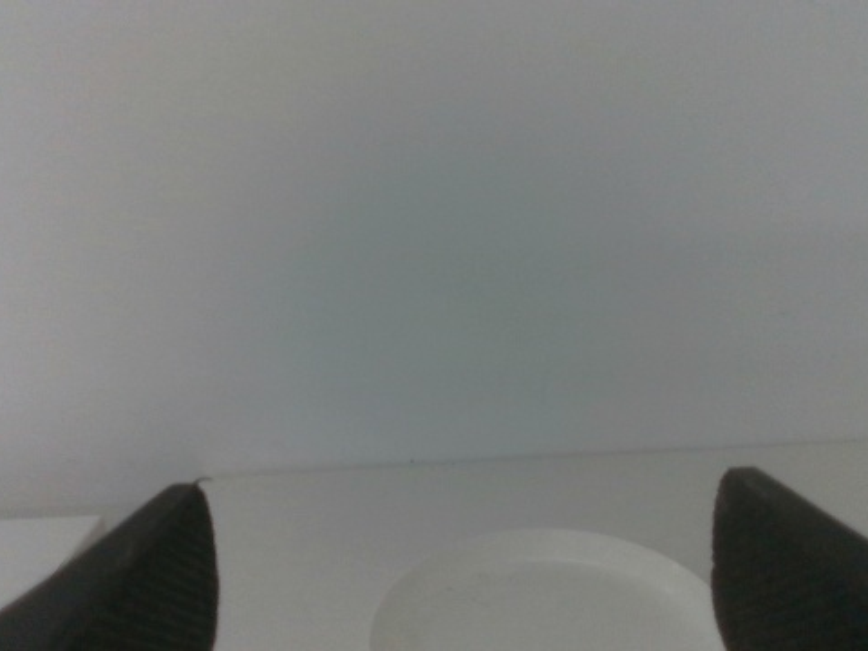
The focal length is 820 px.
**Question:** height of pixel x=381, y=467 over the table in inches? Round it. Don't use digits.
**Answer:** zero inches

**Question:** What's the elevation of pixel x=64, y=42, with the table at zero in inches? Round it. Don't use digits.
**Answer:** thirteen inches

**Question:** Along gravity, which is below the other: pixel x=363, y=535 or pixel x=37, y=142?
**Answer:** pixel x=363, y=535

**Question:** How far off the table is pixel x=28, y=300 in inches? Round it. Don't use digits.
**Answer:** six inches

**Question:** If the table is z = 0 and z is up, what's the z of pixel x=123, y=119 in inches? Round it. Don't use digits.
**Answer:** eleven inches

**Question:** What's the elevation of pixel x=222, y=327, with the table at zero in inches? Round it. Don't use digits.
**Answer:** five inches

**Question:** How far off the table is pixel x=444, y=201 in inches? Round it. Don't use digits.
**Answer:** eight inches

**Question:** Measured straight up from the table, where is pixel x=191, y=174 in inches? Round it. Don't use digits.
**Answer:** nine inches

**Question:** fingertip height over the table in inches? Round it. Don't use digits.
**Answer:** nine inches

